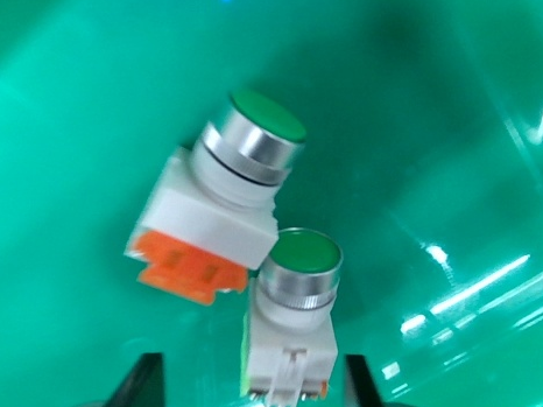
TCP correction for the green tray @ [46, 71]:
left 5.9 centimeters; up 10.4 centimeters
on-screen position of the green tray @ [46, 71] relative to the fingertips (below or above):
above
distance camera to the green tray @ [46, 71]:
13.1 centimeters
